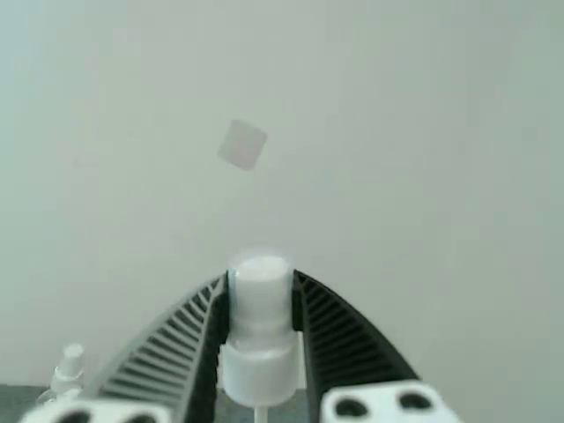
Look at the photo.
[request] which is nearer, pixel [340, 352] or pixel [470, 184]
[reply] pixel [340, 352]
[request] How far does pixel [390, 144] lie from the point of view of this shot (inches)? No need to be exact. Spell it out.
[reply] twenty-seven inches
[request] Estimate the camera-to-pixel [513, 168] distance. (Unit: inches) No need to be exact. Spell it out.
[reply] thirty inches
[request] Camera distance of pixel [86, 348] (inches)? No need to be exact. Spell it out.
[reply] twenty-one inches
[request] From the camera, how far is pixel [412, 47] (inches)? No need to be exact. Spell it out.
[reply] twenty-five inches
